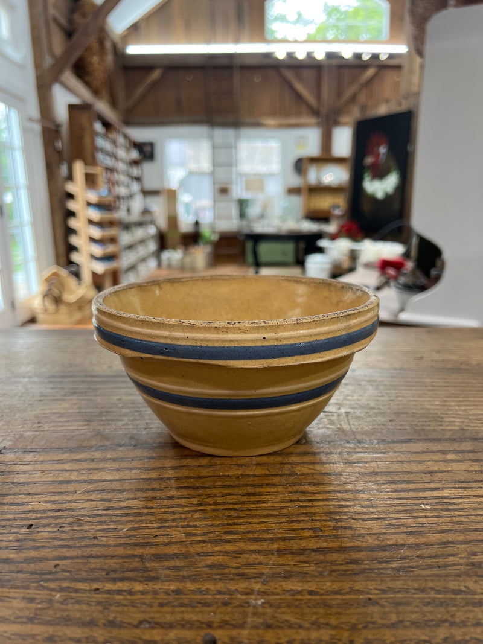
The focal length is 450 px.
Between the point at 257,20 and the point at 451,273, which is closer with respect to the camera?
the point at 451,273

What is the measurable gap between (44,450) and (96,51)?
6.27 metres

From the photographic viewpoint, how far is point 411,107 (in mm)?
4746

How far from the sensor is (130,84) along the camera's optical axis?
27.1 feet

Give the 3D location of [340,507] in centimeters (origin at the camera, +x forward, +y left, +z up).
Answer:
(41, -9, -17)

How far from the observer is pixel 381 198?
5.51m

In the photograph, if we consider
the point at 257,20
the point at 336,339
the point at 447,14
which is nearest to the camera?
the point at 336,339

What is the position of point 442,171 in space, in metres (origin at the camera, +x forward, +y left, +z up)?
(1.55, -0.69, 0.52)

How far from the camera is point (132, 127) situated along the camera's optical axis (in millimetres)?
8406

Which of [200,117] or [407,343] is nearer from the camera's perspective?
[407,343]

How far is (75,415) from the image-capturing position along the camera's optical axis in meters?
0.60

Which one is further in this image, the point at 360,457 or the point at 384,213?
the point at 384,213

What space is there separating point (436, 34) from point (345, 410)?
1.53m

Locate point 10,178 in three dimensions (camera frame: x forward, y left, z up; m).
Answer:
(3.72, 1.90, 1.18)

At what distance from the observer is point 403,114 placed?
487cm

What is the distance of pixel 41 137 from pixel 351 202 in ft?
12.5

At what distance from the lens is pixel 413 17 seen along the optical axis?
323 centimetres

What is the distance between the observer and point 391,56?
806 centimetres

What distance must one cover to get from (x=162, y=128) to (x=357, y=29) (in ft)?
12.4

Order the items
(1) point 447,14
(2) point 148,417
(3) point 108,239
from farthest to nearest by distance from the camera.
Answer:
1. (3) point 108,239
2. (1) point 447,14
3. (2) point 148,417

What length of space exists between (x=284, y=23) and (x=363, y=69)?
166cm

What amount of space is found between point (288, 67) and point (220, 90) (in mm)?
1296

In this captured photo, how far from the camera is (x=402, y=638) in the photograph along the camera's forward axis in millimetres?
290
